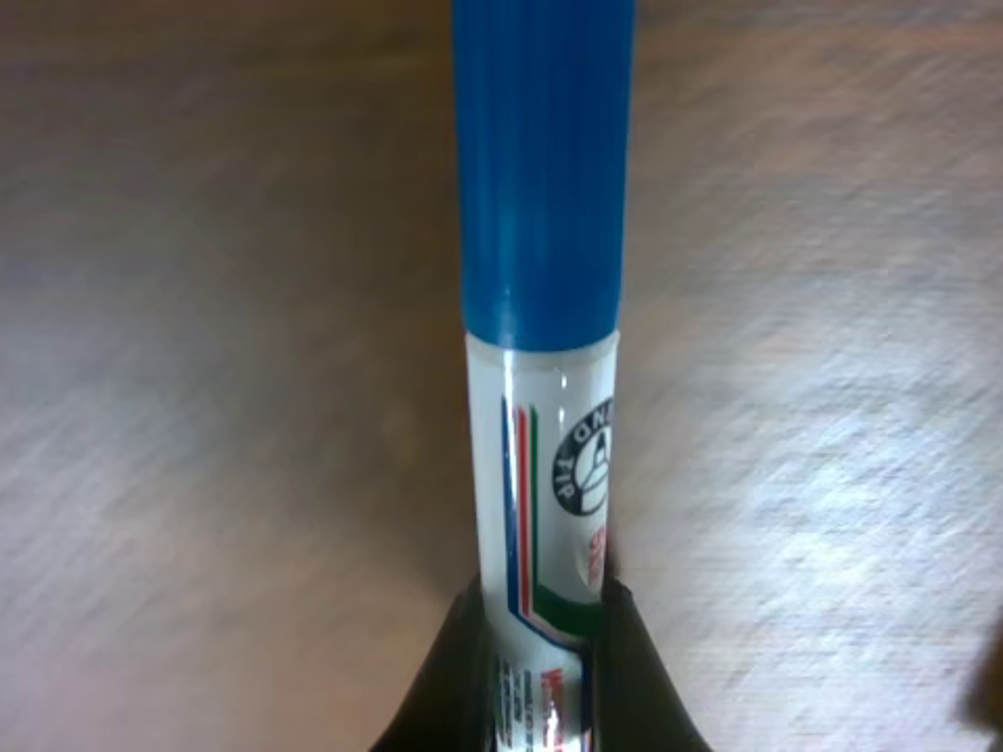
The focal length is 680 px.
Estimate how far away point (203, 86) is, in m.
0.066
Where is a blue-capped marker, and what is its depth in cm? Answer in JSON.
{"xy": [542, 51], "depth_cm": 5.4}
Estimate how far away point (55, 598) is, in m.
0.105
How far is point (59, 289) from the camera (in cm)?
7.7
